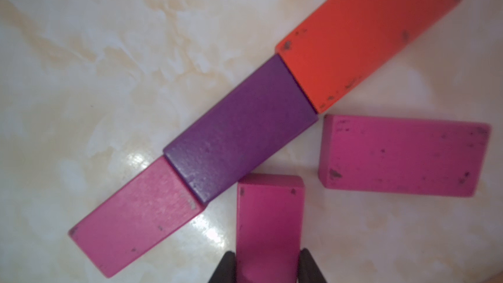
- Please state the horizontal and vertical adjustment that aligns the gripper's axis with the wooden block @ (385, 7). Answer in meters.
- right 0.042 m, up 0.098 m
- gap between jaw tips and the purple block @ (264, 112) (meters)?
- about 0.066 m
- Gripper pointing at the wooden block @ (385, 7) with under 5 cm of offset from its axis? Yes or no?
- no
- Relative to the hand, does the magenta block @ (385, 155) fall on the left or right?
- right
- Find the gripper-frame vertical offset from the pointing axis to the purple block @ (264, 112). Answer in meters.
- up 0.065 m
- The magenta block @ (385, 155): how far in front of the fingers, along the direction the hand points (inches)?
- about 0.3 in
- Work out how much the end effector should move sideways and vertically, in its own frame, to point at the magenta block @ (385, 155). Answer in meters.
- right 0.049 m, up 0.050 m
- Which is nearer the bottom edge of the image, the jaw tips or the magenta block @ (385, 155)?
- the jaw tips
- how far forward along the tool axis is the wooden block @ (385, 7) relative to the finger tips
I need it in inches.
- about 0.8 in
